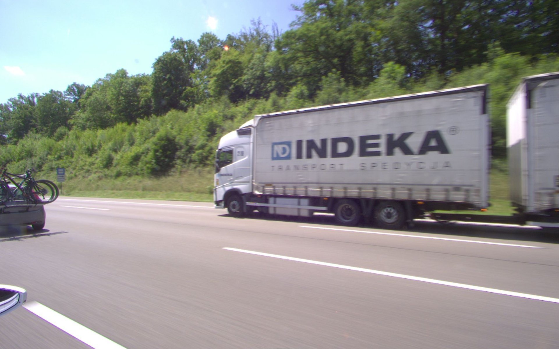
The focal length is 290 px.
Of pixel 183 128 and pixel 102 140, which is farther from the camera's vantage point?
pixel 102 140

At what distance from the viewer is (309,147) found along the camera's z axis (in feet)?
33.6

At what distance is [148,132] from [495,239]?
143 ft

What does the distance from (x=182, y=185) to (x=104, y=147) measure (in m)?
24.6

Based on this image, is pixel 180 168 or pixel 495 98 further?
pixel 180 168

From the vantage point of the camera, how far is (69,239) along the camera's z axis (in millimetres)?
7552

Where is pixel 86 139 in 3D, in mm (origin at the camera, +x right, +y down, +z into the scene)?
(-35919, -7186, 53149)

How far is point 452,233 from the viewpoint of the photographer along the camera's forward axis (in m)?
8.35

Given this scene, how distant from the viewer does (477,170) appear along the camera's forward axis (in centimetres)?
764

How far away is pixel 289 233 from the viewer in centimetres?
834

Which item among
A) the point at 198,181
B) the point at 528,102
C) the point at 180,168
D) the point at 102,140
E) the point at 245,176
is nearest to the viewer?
the point at 528,102

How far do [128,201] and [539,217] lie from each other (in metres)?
23.4

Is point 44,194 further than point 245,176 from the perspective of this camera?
No

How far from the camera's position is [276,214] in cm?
1309

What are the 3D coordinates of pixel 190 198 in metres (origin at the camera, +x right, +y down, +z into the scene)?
(-8.08, 1.62, 25.94)

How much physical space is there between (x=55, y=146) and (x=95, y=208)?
51406 mm

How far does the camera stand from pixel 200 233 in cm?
830

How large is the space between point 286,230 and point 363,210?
2.79m

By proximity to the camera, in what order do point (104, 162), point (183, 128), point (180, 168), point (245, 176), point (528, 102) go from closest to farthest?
point (528, 102)
point (245, 176)
point (180, 168)
point (183, 128)
point (104, 162)

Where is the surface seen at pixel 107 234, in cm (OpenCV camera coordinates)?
(-499, 152, 827)

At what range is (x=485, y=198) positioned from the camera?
7558mm

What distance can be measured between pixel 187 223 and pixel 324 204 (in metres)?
4.96

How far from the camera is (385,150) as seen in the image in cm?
887
